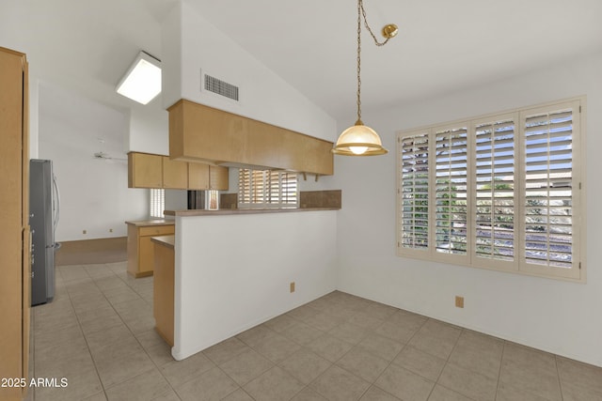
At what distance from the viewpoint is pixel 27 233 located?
1.54 meters

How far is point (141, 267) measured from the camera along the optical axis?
4.44 m

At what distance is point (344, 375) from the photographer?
2.08m

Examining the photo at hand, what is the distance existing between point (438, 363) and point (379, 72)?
2.70m

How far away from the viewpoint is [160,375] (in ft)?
6.73

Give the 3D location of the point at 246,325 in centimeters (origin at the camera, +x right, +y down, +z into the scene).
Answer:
(-56, 129, 278)

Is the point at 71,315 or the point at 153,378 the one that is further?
the point at 71,315

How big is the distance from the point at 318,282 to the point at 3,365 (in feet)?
9.48

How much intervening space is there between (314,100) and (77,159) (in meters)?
7.95

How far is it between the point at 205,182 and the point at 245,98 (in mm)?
3233

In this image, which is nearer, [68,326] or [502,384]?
[502,384]

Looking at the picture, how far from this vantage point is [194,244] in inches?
92.3

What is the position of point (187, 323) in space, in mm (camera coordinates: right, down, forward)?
(-966, 1050, 2305)

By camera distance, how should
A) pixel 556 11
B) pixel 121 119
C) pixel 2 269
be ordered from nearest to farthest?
pixel 2 269, pixel 556 11, pixel 121 119

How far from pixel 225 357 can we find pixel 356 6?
3010mm

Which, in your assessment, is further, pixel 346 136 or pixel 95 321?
pixel 95 321

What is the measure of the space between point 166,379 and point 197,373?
0.21 metres

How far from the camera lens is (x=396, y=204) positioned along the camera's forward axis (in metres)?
3.26

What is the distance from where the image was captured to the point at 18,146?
4.72 feet

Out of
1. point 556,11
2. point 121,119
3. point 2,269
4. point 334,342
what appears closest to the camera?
point 2,269

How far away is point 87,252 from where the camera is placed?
6.69m

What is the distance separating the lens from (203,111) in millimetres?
2391

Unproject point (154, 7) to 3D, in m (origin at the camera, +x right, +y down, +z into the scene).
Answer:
(-1.26, -1.67, 2.32)
